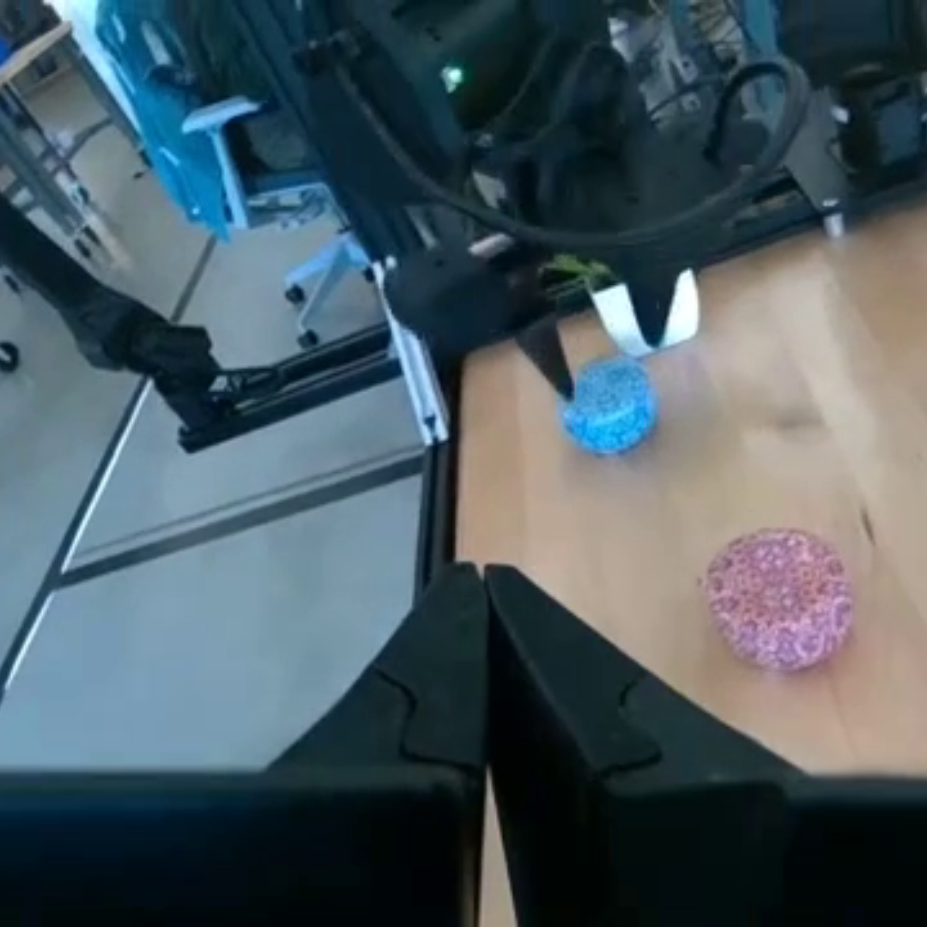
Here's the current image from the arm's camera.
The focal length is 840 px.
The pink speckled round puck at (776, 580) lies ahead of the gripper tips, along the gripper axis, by 24.4 cm.
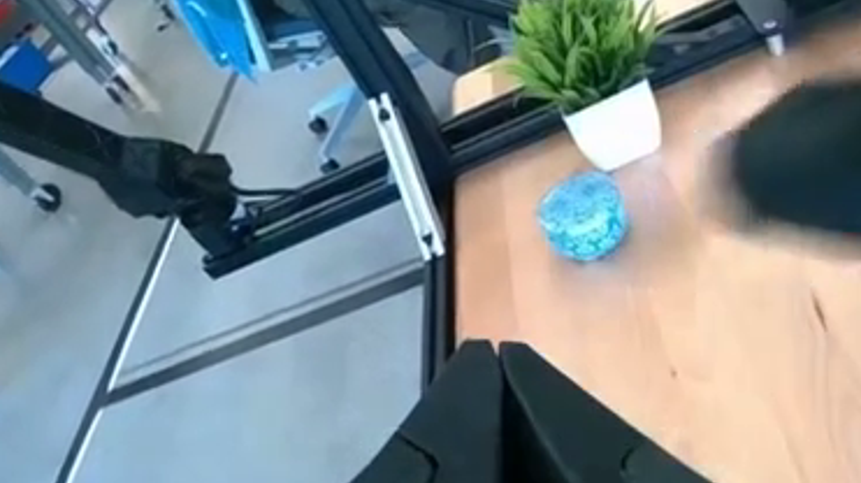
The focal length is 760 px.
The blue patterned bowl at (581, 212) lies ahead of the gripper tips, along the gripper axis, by 41.1 cm.
